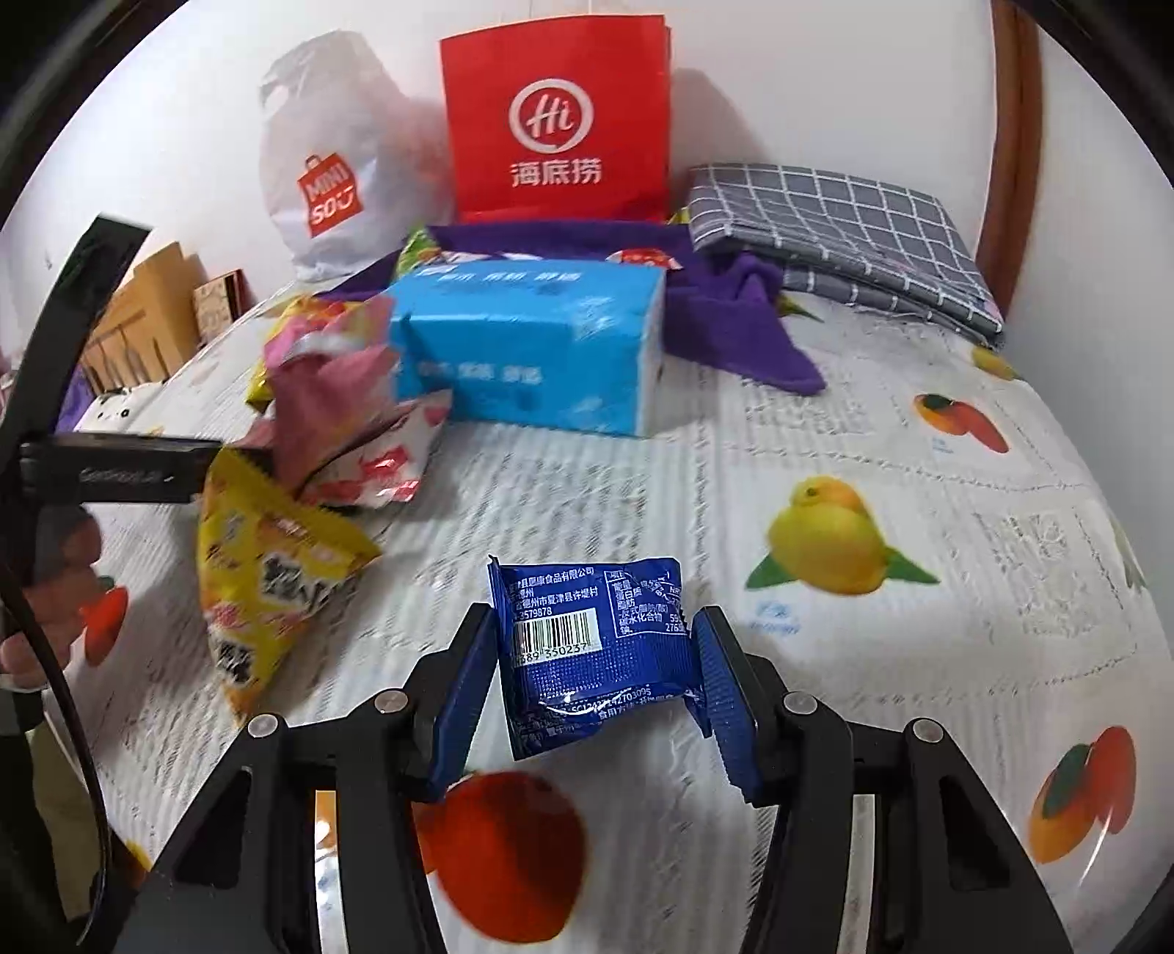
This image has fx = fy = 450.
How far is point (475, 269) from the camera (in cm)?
21.8
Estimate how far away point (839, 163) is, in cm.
38.5
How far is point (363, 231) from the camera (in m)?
0.40
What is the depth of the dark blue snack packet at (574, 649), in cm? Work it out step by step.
Physical span ≈ 4.7 cm
Edges: (499, 659), (689, 635)
Span in the image = √((689 - 499)² + (659 - 635)²) = 192 px
Distance = focal length × physical span / span in the image = 450 × 4.7 / 192 = 11.0 cm
